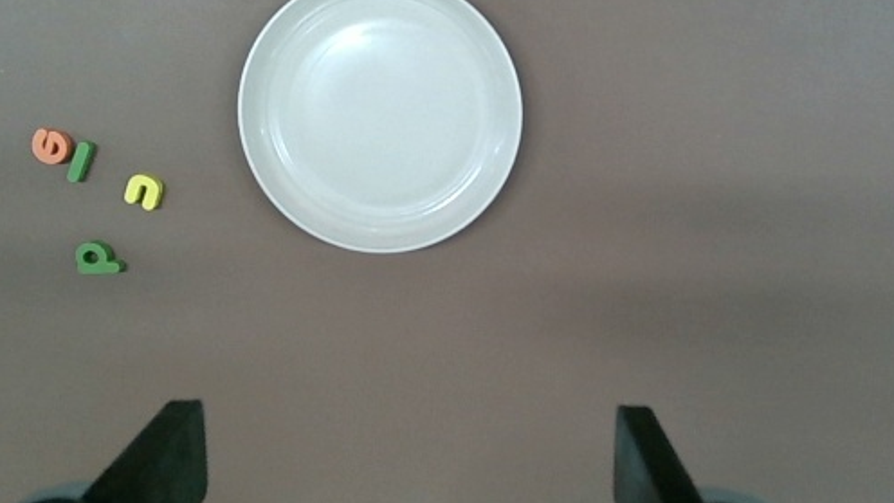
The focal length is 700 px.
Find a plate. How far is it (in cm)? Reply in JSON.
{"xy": [379, 96], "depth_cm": 50.6}
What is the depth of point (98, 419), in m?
0.56
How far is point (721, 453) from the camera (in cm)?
55.5
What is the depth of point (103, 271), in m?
0.53
